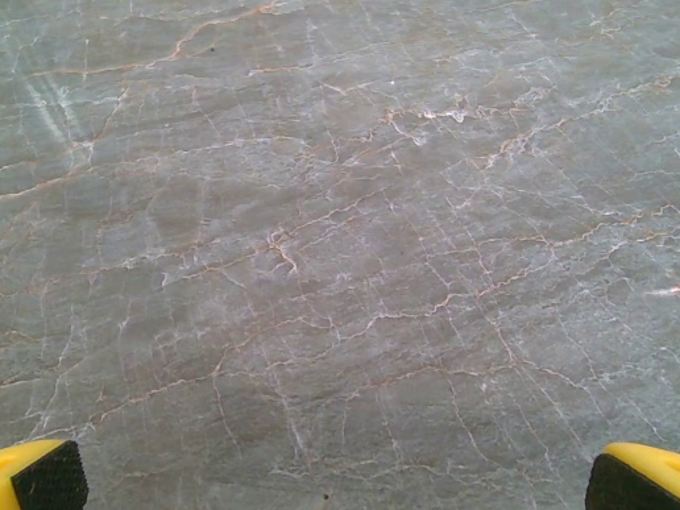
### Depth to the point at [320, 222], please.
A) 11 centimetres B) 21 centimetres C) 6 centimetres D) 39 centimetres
B) 21 centimetres

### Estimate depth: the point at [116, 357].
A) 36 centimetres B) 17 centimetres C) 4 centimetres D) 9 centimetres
B) 17 centimetres

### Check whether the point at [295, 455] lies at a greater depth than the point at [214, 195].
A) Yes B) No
B) No

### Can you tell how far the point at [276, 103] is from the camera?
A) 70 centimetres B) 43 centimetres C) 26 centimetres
C) 26 centimetres

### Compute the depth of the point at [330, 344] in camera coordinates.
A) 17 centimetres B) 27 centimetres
A) 17 centimetres

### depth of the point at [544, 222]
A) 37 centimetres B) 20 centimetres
B) 20 centimetres

